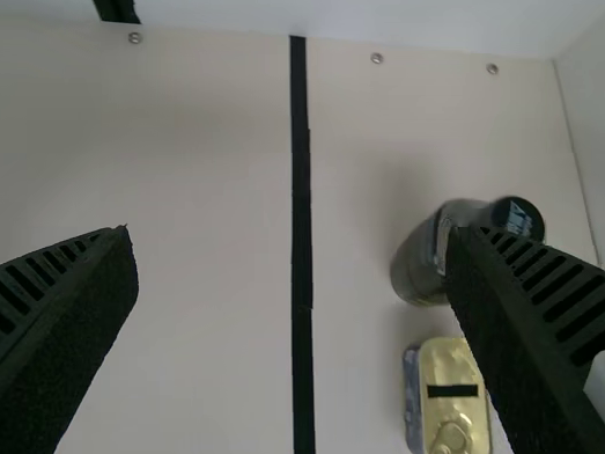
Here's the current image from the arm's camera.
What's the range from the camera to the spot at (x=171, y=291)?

Measured from the camera, the spot at (x=171, y=291) is 39.8 cm away.

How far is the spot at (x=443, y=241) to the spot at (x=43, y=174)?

Going straight from the spot at (x=443, y=241) to the spot at (x=43, y=174) covers 35.0 cm.

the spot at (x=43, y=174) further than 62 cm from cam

no

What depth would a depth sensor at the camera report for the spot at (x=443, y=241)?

The camera is separated from the spot at (x=443, y=241) by 31.3 cm.

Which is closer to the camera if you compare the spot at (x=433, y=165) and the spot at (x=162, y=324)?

Of the two, the spot at (x=433, y=165) and the spot at (x=162, y=324), the one nearest the camera is the spot at (x=162, y=324).

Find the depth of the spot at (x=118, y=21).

The range from the camera to the spot at (x=118, y=21) is 46.6 cm.

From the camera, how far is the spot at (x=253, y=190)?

The spot at (x=253, y=190) has a depth from the camera of 43.4 cm.

